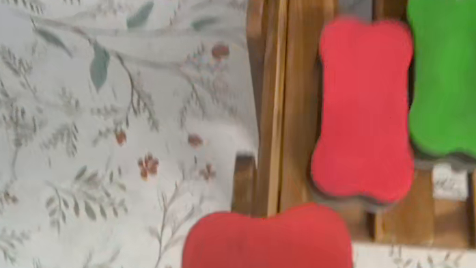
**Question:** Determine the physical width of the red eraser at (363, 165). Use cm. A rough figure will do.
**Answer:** Around 3 centimetres

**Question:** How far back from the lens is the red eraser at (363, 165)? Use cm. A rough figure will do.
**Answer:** Around 17 centimetres

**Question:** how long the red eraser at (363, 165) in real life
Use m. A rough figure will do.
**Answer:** Around 0.07 metres

